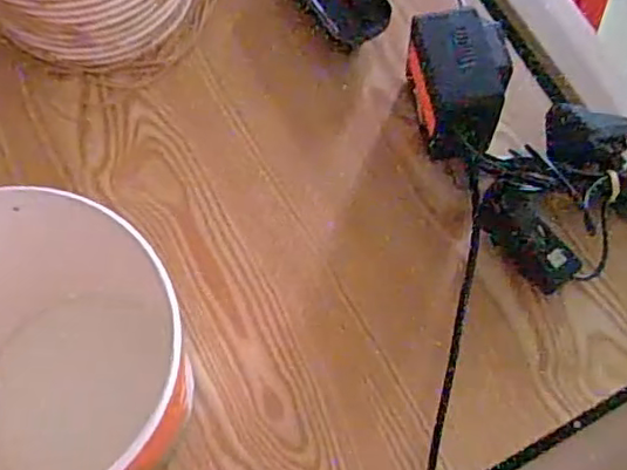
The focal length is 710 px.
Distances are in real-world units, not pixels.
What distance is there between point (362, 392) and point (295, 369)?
0.155 ft

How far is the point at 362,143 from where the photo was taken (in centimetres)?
53.5

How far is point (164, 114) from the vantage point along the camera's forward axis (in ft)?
1.789

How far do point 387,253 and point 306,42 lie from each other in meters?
0.183

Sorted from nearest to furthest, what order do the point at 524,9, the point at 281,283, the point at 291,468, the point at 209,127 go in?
the point at 291,468
the point at 281,283
the point at 209,127
the point at 524,9

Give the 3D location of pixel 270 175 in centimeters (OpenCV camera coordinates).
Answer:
(-3.1, -4.3, 52.7)

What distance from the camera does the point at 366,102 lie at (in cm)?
54.6

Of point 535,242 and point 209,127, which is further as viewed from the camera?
point 209,127

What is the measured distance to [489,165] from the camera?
48.2 centimetres

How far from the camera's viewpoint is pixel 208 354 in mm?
473

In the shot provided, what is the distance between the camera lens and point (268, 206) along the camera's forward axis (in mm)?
516

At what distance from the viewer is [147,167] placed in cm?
52.8

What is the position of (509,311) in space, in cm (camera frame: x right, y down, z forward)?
(13.4, 5.2, 47.4)

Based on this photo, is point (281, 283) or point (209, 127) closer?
point (281, 283)

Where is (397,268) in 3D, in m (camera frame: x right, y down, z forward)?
(0.059, 0.024, 0.489)

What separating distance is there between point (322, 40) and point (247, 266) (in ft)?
0.627

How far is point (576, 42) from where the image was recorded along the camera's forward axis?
0.590 metres

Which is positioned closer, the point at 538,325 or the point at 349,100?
the point at 538,325

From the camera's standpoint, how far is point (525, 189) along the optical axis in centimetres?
48.3

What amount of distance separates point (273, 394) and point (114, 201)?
0.179 metres

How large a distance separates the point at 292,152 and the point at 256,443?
212 mm

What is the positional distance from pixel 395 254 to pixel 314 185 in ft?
0.262

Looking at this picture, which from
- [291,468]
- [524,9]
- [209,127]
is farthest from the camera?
[524,9]
